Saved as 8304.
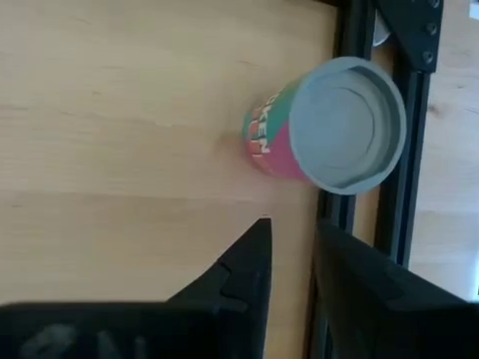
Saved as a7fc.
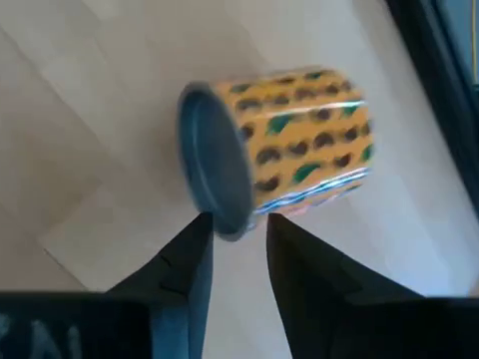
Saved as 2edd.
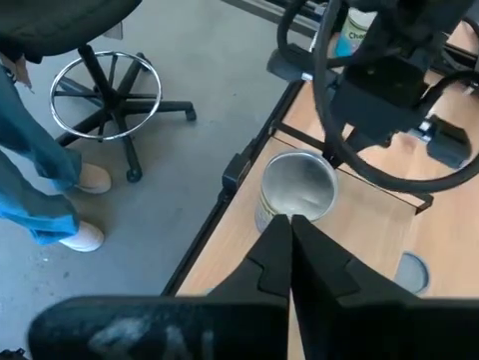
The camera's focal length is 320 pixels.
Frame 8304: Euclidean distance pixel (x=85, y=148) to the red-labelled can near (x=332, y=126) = 5.9 inches.
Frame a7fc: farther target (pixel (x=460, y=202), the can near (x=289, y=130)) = Pixel (x=460, y=202).
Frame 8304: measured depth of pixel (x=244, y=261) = 2.8 inches.
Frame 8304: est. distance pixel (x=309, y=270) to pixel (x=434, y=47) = 7.8 inches.
